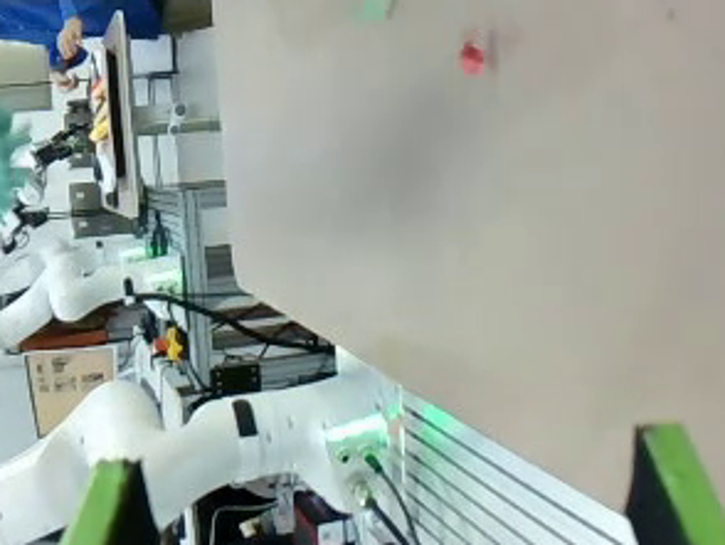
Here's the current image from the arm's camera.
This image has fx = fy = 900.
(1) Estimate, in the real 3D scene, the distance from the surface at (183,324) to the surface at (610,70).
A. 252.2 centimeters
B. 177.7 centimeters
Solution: A
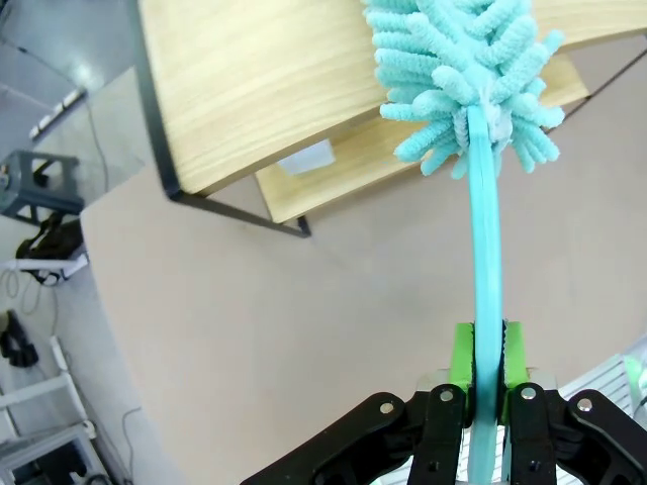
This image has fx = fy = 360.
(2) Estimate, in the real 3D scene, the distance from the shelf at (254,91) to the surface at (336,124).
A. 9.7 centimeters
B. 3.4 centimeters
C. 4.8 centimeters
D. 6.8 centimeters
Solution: C
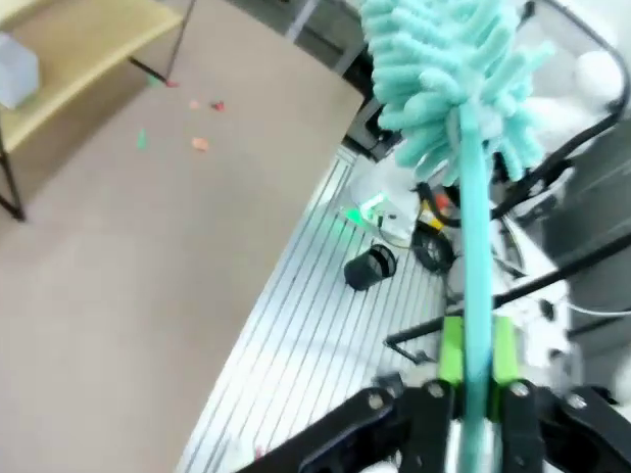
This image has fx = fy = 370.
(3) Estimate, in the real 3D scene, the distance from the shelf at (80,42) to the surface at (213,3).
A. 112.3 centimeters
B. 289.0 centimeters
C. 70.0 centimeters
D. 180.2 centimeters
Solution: C
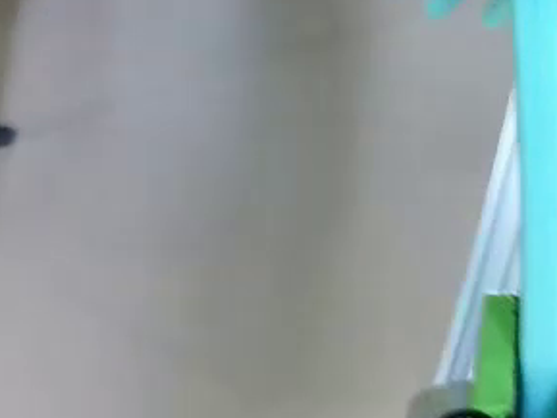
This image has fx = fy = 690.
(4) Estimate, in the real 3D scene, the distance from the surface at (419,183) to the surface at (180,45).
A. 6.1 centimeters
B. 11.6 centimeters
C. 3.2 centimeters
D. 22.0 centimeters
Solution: D
